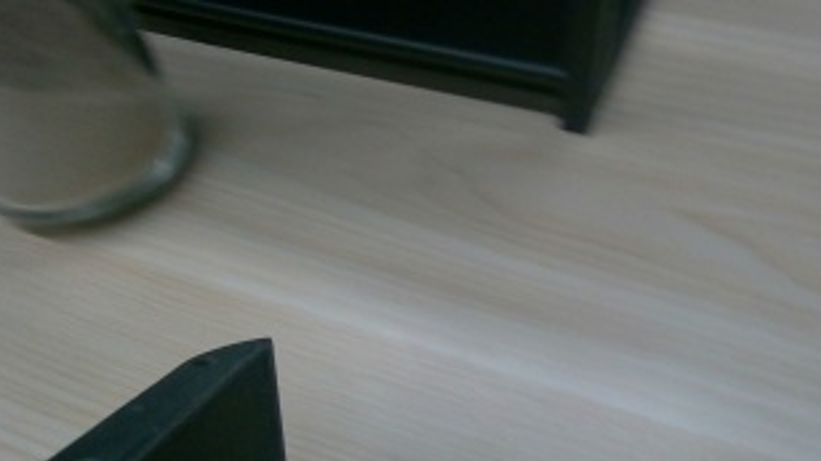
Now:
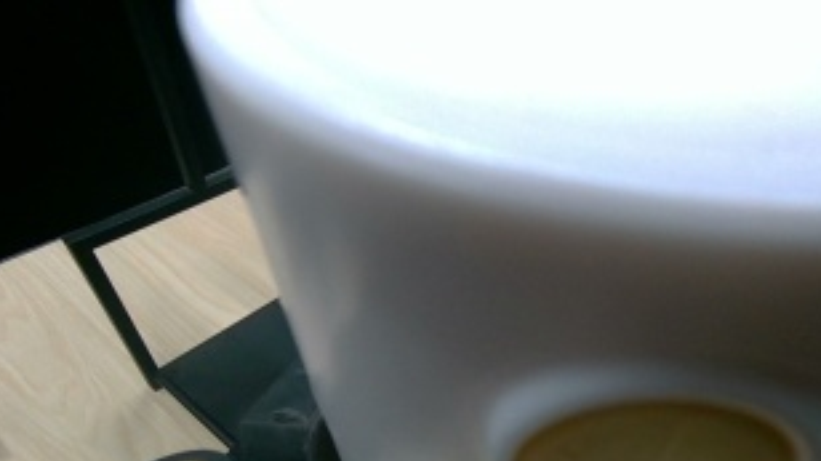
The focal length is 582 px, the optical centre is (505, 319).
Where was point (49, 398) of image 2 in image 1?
out of view
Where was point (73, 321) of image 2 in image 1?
out of view
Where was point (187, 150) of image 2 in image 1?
out of view
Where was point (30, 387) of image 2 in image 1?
out of view
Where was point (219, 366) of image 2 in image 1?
out of view
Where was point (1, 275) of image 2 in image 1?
out of view
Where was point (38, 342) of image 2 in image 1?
out of view
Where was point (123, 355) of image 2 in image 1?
out of view
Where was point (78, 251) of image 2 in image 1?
out of view
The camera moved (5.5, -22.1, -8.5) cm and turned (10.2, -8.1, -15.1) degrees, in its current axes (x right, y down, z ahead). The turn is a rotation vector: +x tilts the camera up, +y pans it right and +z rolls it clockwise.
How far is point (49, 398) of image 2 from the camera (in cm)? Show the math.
In image 1: out of view, so can't triangulate
Estimated depth ≈ 40.9 cm
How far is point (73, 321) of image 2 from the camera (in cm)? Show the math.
In image 1: out of view, so can't triangulate
Estimated depth ≈ 46.4 cm
